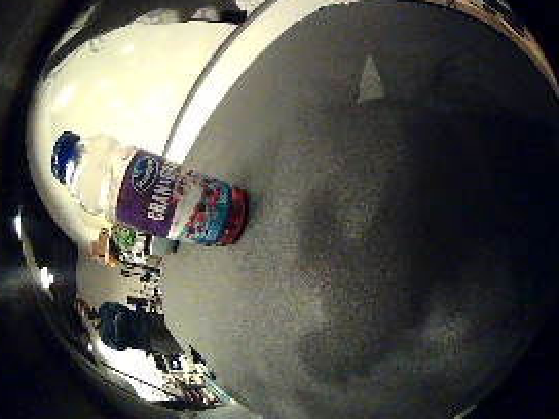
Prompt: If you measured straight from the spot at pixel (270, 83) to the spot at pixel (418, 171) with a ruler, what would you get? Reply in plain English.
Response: They're about 28.8 cm apart.

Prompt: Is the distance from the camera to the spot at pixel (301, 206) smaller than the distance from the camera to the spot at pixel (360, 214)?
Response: No.

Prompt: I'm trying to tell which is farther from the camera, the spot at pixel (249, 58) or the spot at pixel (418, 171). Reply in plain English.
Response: The spot at pixel (249, 58) is the more distant one.

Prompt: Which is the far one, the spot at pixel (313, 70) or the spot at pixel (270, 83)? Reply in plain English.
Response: The spot at pixel (270, 83) lies farther out.

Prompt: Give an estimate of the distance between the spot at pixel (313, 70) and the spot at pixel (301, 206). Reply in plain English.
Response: About 17.3 cm.

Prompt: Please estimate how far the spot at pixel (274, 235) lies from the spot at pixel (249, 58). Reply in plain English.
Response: Straight line: 75.7 cm.

